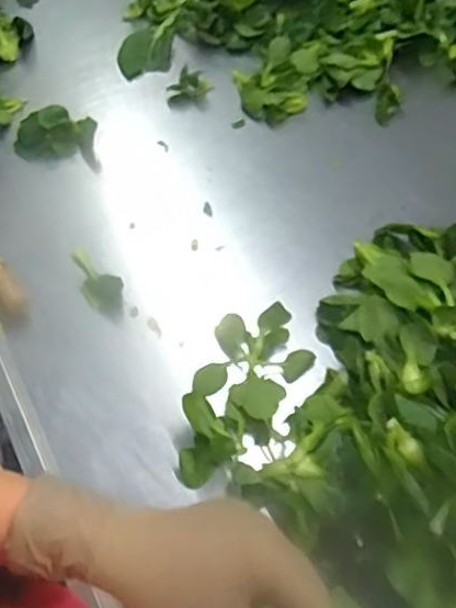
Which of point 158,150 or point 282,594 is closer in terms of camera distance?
point 282,594

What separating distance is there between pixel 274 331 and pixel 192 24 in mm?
476

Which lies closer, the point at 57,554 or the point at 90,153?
the point at 57,554

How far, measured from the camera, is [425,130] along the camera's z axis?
80.5 centimetres

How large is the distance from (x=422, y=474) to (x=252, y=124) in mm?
463

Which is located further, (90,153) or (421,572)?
(90,153)

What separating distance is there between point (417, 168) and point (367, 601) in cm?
47.9

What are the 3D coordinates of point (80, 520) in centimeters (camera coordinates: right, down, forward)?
(-7.9, 11.6, 34.6)

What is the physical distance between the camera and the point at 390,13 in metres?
0.84

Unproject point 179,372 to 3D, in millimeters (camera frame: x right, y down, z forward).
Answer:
(-46, 65, 618)

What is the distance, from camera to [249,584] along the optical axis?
1.092ft

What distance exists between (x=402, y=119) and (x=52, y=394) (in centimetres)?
52.8

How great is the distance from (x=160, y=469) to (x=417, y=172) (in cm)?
44.0

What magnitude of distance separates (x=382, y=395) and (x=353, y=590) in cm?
15.1

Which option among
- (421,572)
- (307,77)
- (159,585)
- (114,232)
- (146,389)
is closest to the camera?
(159,585)

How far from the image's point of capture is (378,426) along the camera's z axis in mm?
531

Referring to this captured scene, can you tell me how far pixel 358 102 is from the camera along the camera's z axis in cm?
82.8

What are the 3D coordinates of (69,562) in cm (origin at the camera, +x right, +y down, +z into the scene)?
(-8.4, 13.7, 34.1)

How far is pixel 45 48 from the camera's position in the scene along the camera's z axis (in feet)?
2.84

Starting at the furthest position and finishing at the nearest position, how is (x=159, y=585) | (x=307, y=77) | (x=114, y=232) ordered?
(x=307, y=77), (x=114, y=232), (x=159, y=585)

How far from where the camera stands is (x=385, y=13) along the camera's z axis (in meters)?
0.84

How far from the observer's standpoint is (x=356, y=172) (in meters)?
0.76

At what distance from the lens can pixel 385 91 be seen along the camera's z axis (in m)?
0.82
